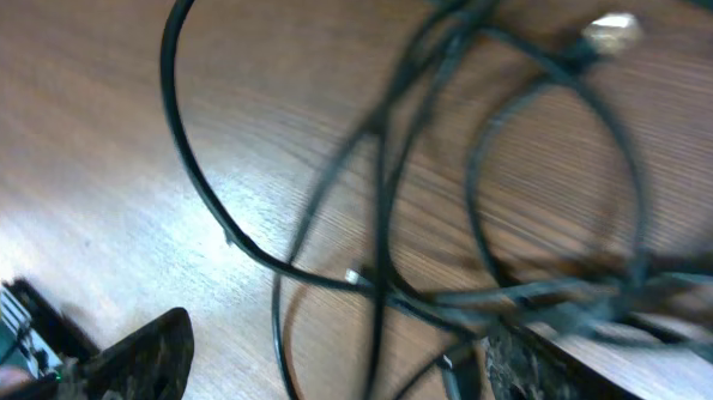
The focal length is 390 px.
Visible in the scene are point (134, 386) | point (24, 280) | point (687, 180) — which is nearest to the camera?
point (134, 386)

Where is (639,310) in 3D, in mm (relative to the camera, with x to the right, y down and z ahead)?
(125, 49, 175)

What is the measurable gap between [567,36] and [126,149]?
1.155 feet

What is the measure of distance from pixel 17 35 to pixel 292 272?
43.7cm

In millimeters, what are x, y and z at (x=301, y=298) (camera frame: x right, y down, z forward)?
(-39, 69, 271)

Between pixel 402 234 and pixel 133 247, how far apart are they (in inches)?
11.07

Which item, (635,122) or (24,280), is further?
(24,280)

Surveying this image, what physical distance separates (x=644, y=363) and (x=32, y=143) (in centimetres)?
59.0

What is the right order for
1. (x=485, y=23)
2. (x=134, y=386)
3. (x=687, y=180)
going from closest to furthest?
(x=134, y=386) → (x=687, y=180) → (x=485, y=23)

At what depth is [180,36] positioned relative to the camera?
11.42 inches

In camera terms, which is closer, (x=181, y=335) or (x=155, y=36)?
(x=181, y=335)

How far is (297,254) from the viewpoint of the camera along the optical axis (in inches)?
10.50

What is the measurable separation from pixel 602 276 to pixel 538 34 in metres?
0.114

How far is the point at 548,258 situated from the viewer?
0.623 feet

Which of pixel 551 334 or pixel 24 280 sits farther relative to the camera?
pixel 24 280

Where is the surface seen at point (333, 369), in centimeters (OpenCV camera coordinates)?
(-1.6, 11.6, 26.8)

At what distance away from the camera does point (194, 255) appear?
12.68 inches

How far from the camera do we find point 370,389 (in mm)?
255

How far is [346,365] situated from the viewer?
262 mm

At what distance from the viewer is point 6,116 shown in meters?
0.464

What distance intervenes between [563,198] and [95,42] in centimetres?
40.2

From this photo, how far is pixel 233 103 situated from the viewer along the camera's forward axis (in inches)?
10.80

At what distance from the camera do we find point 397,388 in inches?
9.63
